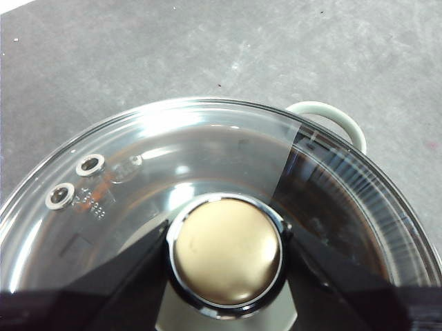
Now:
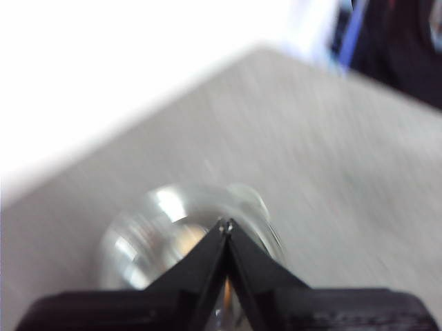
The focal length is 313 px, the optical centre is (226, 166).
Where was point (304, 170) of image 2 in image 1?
[393, 85]
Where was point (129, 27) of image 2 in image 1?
out of view
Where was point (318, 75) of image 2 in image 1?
out of view
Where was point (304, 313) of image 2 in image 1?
on the gripper
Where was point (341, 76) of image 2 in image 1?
out of view
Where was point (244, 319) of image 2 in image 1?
on the gripper
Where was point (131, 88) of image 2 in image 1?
out of view
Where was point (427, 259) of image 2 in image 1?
out of view
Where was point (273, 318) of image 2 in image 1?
on the gripper
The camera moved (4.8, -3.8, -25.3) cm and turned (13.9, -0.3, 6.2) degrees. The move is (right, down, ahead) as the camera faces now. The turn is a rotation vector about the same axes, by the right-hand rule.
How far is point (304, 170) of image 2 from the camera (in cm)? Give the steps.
Same point in image 1: (393, 85)
Lens distortion: small
Without the rotation = (393, 85) rotated by (-13.9, 0.3, -6.2) degrees = (383, 146)
Disparity in x = 383 - 304 = 79 px
Pixels from centre = 383 - 226 = 157 px
Depth = (focal length * move right - pixels from centre * move ahead) / disparity = (313 * 4.8 - 157 * (-25.3)) / 79 = (1502.4 - (-3972.1)) / 79 = 5474.5 / 79 = 69.3 cm
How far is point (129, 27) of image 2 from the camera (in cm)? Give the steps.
Same point in image 1: out of view, so can't triangulate
Estimated depth ~ 70.3 cm
